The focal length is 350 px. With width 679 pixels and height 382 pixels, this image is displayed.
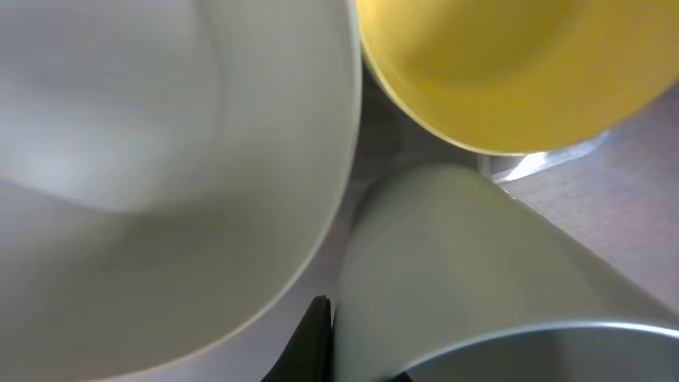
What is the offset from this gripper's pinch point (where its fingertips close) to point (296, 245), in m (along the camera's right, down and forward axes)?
(-0.013, -0.017, 0.014)

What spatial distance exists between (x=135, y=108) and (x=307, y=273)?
0.424 ft

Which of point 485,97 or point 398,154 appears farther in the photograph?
point 398,154

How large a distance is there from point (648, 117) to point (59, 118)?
289 mm

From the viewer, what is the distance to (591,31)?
127 millimetres

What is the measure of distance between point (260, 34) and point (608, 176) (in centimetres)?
21.9

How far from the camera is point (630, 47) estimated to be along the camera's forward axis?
11.5 centimetres

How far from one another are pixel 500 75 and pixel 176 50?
12.4 cm

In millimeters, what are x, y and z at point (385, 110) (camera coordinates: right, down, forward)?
(22, -40, 170)

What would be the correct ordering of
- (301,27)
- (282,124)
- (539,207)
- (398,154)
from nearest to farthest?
(301,27), (282,124), (398,154), (539,207)

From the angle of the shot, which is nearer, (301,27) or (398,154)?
(301,27)

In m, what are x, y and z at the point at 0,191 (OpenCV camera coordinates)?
(-0.134, 0.000, 0.134)

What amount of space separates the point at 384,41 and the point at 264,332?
19.2 cm

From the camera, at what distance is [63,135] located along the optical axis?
5.10 inches

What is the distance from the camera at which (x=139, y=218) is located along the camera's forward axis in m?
0.146

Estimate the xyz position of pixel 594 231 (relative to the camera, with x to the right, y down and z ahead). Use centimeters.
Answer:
(17.0, 2.7, 22.8)

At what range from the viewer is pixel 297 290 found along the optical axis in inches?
8.51

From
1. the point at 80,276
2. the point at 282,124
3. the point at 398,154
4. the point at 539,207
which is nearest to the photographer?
the point at 282,124

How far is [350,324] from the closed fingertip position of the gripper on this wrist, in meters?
0.023

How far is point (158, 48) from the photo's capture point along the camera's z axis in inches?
4.76

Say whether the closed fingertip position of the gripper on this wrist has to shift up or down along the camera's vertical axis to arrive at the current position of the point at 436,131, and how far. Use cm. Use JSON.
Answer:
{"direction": "up", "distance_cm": 5.2}

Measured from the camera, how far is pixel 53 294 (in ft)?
0.444

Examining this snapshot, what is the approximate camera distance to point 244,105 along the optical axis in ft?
0.413

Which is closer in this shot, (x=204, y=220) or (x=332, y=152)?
(x=332, y=152)

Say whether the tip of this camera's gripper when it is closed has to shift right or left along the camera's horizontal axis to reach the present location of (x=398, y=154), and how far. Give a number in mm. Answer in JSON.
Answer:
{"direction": "right", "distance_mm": 31}

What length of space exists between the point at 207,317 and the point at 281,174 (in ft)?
0.191

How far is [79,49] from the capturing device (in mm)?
118
